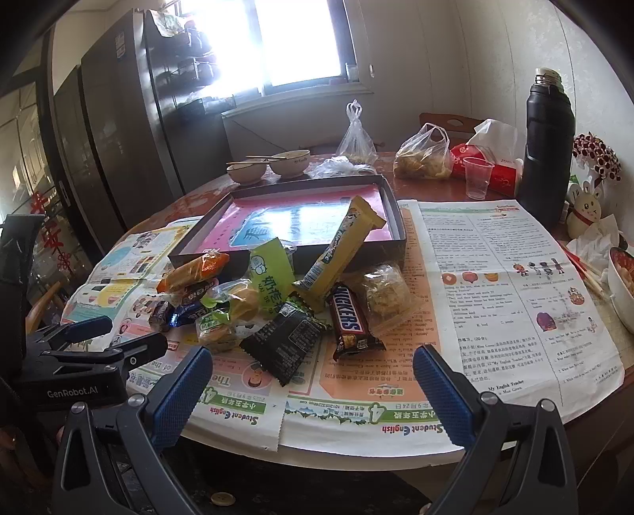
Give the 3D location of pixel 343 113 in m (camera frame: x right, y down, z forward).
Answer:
(0.169, -0.944, 1.167)

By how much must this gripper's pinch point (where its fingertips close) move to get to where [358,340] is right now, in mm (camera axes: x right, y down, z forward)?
(33, 13, 54)

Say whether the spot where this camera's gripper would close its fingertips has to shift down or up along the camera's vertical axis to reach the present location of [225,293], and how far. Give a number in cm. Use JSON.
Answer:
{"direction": "up", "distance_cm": 2.2}

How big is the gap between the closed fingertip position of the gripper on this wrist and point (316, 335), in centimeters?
6.3

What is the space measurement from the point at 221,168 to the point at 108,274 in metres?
1.105

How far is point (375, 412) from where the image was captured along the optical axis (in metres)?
0.148

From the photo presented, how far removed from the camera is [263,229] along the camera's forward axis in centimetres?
35.8

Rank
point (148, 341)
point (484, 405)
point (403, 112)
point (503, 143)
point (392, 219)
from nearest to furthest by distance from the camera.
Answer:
point (484, 405), point (148, 341), point (392, 219), point (503, 143), point (403, 112)

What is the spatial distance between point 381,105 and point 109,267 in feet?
4.765

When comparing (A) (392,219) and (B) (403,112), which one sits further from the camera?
(B) (403,112)

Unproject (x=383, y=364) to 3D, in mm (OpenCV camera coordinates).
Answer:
(55, 69, 178)

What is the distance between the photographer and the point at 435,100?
1.005 meters

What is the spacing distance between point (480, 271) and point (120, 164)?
1372 mm

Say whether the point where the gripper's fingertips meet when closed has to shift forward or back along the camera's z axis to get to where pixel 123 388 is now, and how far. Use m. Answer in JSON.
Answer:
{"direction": "back", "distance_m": 0.041}

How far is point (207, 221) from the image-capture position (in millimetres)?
382

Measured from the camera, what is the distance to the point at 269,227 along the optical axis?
360 millimetres

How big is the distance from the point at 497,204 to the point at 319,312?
1.257 feet

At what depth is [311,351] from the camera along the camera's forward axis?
199 millimetres

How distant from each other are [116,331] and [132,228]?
528 mm

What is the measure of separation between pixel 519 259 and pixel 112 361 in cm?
41.7

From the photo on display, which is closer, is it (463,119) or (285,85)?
(463,119)

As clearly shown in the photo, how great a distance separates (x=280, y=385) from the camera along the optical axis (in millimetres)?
177

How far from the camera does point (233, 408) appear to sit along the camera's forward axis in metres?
0.163

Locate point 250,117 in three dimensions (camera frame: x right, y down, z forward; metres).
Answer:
(-0.389, -0.974, 1.214)

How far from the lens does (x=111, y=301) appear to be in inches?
11.62

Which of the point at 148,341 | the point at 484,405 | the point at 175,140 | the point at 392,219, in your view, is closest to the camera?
the point at 484,405

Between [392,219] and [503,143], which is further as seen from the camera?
[503,143]
